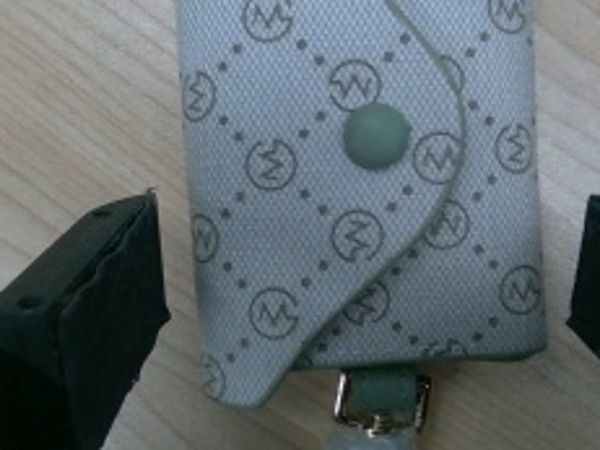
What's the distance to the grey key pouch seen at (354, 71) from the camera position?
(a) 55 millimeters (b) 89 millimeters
b
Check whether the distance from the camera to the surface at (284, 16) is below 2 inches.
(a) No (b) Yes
a
